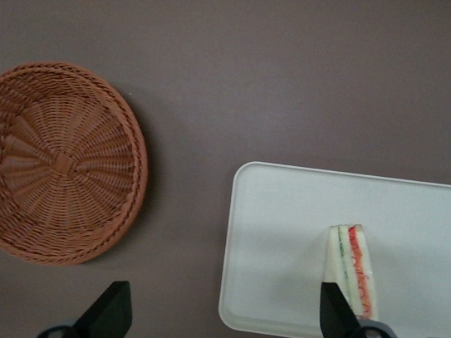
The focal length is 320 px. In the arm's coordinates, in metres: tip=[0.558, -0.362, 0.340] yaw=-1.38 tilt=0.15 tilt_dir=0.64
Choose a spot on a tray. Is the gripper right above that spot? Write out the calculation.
Tray: pixel (416, 228)
Where the gripper would land: (257, 210)
Gap right in the image ≈ 0.238 m
Gap up in the image ≈ -0.030 m
Image right, in the arm's axes = (cos(yaw), sin(yaw)) = (cos(-1.38), sin(-1.38)) = (0.190, -0.982)
Image up, in the arm's axes = (-sin(yaw), cos(yaw)) = (0.982, 0.190)
Move = gap right × image right + gap up × image up = 0.238 × (0.190, -0.982) + (-0.030) × (0.982, 0.190) = (0.016, -0.239) m
New position = tip + move = (0.558, -0.362) + (0.016, -0.239) = (0.574, -0.601) m
Distance to move = √(0.016² + (-0.239)²) = 0.240 m
Lined up (within 0.02 m)? 0.240 ≥ 0.02, so no
